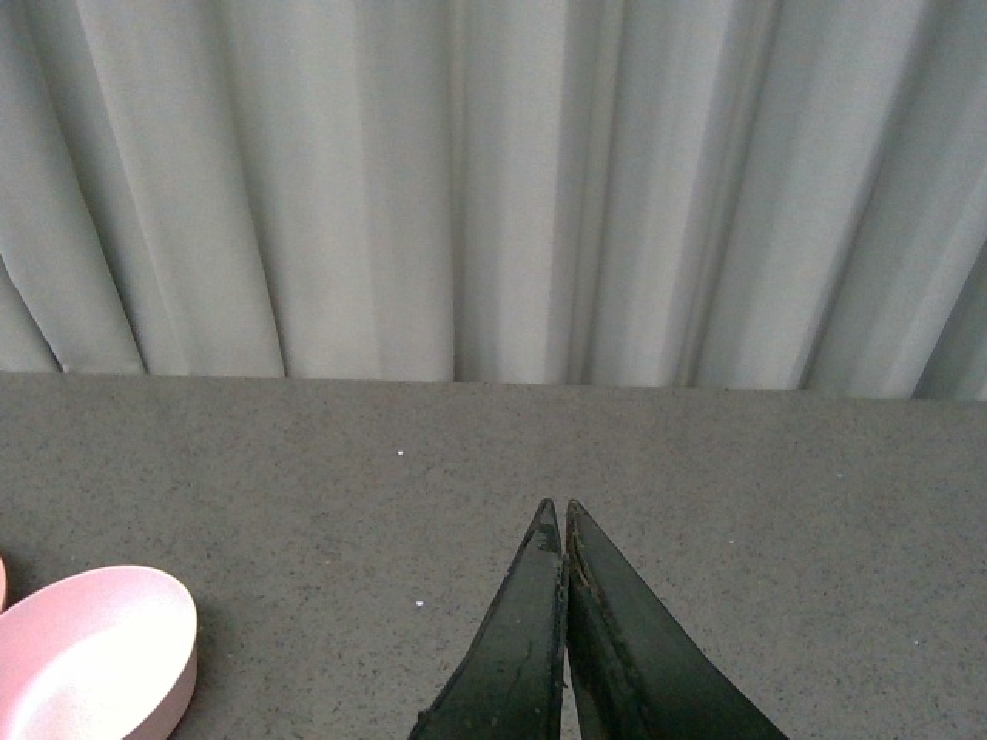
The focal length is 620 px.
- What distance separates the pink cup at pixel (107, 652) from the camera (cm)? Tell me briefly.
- Roughly 36.2 cm from the viewpoint.
